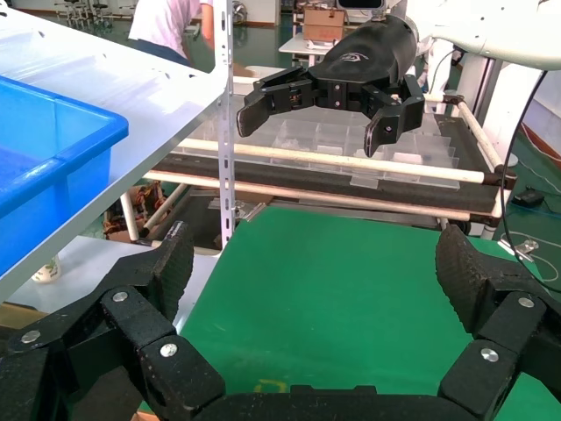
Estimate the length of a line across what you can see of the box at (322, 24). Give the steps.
True span ~ 32.9 cm
Opposite edges: (304, 24), (343, 26)
Apparent span = sqrt((343 - 304)**2 + (26 - 24)**2) = 39 px
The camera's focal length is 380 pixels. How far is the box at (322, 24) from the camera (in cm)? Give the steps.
Distance = focal length * true span / apparent span = 380 * 32.9 / 39 = 320.6 cm
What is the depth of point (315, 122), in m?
1.207
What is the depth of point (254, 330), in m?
0.552
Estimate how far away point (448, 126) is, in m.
1.262
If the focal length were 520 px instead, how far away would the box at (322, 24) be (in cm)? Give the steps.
Distance = focal length * true span / apparent span = 520 * 32.9 / 39 = 438.7 cm
